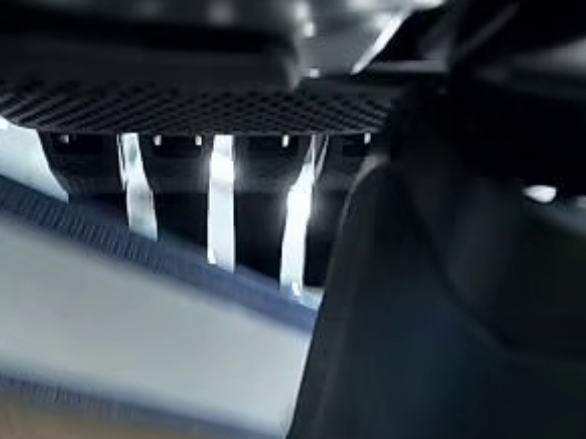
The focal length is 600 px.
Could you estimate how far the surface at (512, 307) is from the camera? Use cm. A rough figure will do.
5 centimeters.
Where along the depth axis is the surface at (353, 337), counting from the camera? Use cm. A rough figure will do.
6 centimeters.
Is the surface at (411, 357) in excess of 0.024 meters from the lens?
Yes.
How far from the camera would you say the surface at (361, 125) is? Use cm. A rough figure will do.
7 centimeters.
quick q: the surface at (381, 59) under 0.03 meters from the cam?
No.
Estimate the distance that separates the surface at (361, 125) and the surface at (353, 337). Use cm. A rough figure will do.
3 centimeters.
